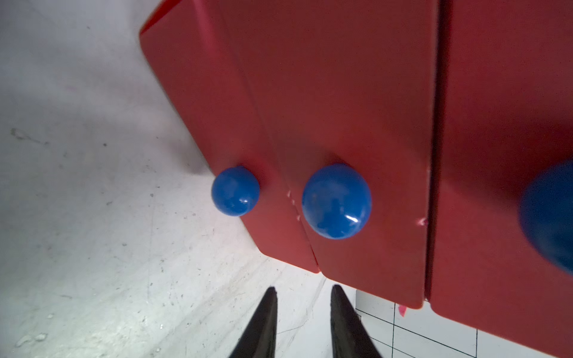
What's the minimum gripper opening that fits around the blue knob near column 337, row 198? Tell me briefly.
I'd say 1.1 in.
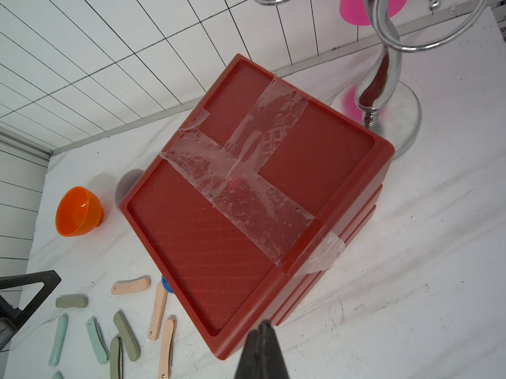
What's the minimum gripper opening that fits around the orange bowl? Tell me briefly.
I'd say 4.5 in.
